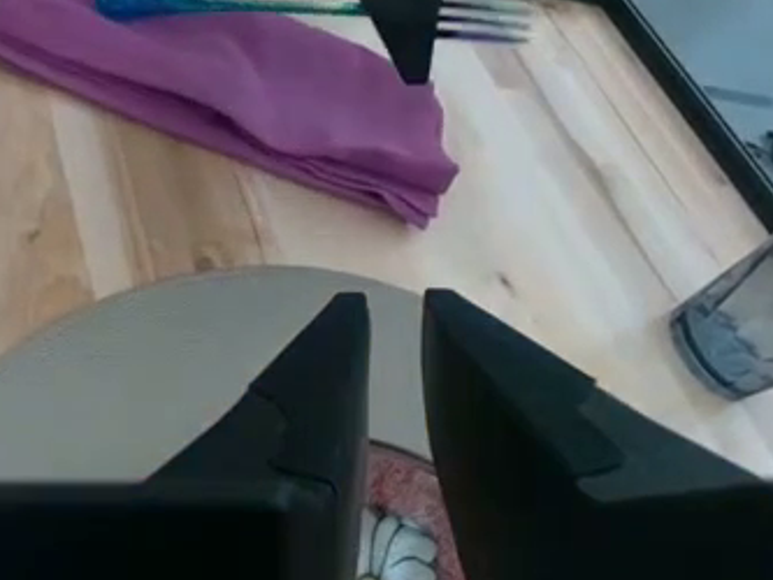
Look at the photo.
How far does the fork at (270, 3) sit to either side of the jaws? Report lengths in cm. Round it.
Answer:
left by 4 cm
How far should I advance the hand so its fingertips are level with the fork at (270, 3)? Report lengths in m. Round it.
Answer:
0.35 m
